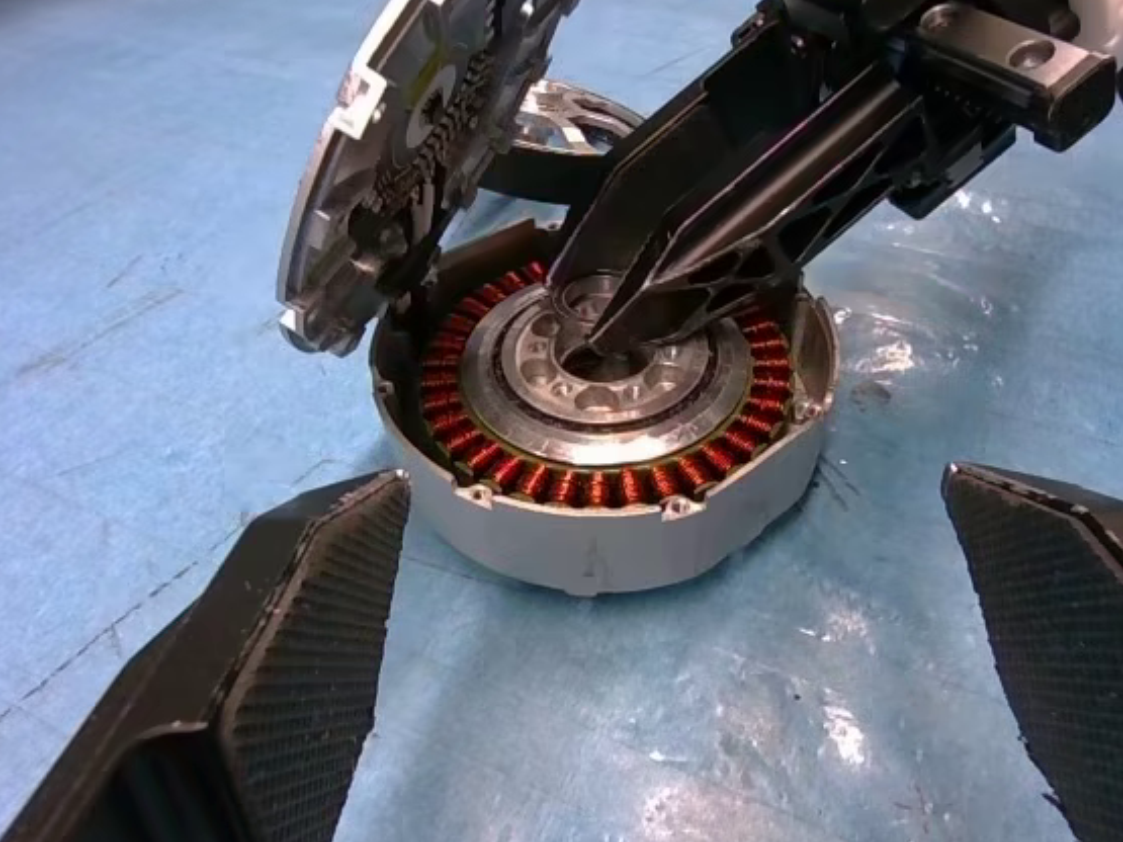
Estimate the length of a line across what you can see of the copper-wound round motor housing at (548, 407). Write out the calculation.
Actual span ≈ 8.8 cm
Opposite edges: (371, 364), (811, 472)
Span in pixels = √((811 − 371)² + (472 − 364)²) = 453 px
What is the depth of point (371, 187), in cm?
12.3
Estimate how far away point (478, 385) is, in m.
0.160
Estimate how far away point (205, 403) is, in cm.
19.4
